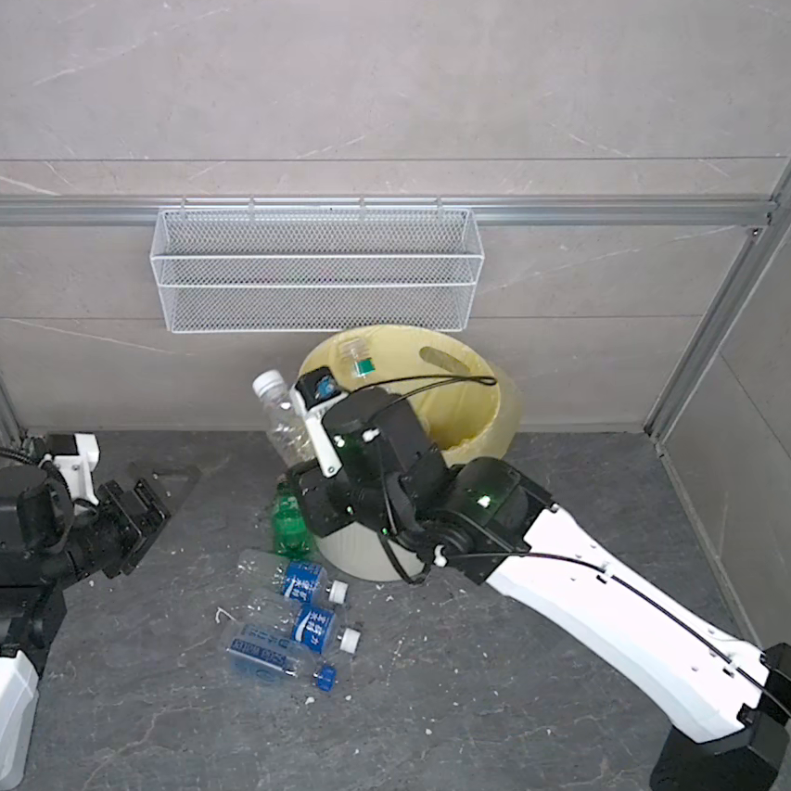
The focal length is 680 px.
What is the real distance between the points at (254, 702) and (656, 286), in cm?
86.9
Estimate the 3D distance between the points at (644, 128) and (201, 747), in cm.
98.1
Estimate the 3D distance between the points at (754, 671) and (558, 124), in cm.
72.4
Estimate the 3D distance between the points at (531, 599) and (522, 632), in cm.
53.4
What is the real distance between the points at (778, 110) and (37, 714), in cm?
123.3
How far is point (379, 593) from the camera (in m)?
1.019
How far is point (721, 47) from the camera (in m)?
0.795
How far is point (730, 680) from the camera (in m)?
0.439
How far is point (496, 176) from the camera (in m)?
0.914
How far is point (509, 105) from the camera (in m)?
0.843
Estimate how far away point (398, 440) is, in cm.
49.6
